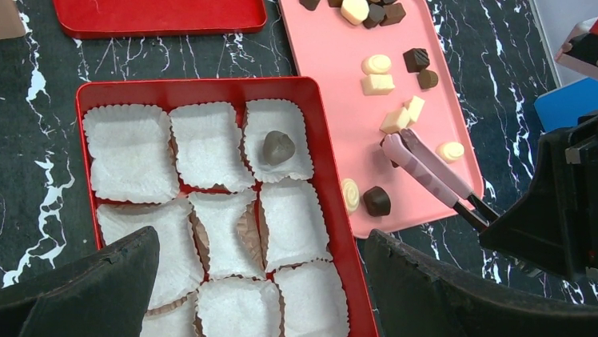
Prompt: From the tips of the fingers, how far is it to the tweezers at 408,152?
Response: 24.8 cm

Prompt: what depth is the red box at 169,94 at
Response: 28.3 cm

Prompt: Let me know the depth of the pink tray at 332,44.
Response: 40.2 cm

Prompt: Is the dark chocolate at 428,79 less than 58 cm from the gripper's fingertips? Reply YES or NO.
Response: YES

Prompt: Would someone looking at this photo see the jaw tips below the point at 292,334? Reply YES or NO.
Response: NO

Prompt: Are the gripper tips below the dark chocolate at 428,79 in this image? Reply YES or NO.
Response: YES

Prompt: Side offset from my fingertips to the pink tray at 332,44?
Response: right 8.0 cm

